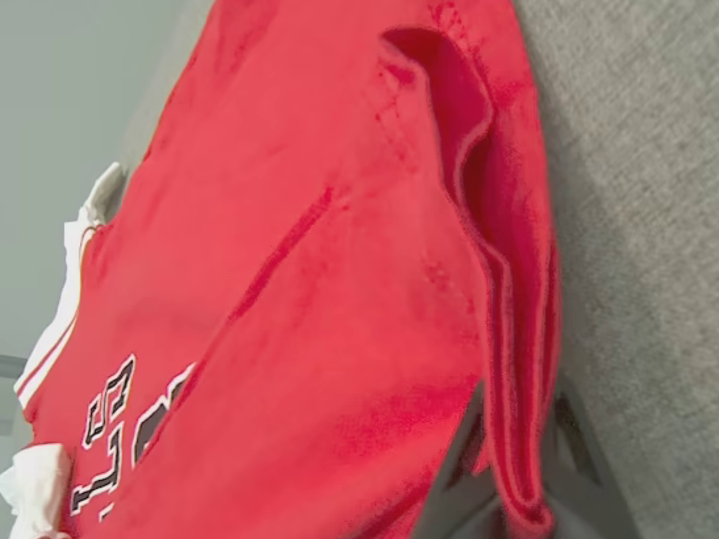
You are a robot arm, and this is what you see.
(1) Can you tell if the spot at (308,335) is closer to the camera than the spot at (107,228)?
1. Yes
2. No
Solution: 1.
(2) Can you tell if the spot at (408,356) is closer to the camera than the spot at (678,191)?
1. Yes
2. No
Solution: 2.
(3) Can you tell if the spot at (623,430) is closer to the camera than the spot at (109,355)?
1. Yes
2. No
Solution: 1.
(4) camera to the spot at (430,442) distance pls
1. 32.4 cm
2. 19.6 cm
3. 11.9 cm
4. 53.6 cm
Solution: 3.
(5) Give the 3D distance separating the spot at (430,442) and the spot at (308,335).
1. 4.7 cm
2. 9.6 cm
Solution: 1.
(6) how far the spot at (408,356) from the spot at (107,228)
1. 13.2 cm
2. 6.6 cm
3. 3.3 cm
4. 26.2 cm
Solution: 4.
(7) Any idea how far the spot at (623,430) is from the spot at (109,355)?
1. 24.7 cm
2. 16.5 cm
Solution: 1.
